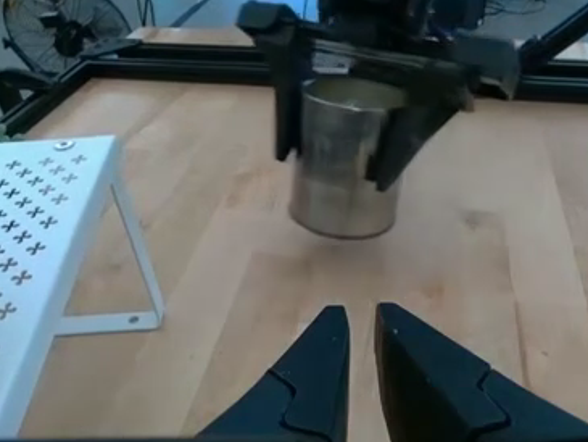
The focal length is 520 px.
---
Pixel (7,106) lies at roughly 60.7 centimetres from the camera.
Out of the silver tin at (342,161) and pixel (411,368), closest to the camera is pixel (411,368).
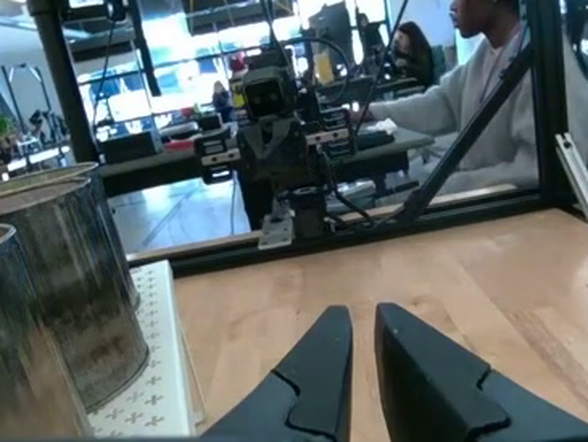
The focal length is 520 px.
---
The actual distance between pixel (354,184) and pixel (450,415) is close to 112.9 centimetres.
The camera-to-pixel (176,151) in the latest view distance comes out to 116.8 centimetres.
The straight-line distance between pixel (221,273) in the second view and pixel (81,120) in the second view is 59.1 centimetres.
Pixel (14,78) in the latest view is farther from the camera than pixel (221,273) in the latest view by 419.5 centimetres.
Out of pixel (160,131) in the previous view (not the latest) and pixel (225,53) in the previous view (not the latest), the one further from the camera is pixel (225,53) in the previous view (not the latest).
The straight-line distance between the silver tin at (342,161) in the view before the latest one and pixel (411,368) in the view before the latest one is 25.4 centimetres.
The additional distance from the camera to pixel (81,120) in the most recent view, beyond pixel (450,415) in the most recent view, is 107.9 centimetres.
